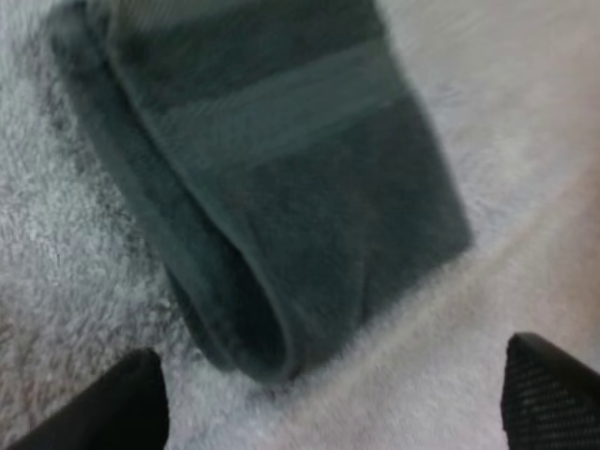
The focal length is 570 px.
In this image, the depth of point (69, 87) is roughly 17.3cm.
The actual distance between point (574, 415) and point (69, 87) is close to 16.0cm.
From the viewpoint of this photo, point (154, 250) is 18.0cm away.
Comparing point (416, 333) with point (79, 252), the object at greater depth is point (416, 333).
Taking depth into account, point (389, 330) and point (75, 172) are 13.3cm apart.
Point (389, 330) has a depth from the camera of 23.3cm.
